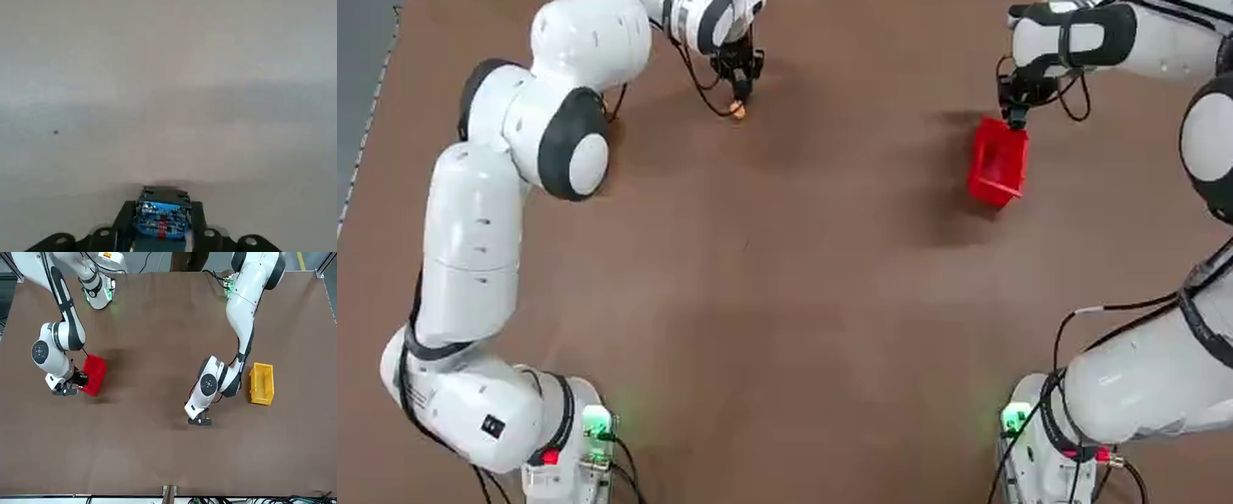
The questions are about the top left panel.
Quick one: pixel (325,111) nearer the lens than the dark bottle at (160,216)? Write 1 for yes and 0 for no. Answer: 0
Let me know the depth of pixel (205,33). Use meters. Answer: Approximately 0.170 m.
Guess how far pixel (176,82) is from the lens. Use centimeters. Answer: Approximately 17.4 cm.
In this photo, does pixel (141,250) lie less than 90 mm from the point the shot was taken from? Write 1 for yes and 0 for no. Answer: 0
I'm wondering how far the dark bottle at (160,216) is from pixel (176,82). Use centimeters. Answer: Approximately 9.3 cm.
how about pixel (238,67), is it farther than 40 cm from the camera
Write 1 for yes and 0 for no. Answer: 0
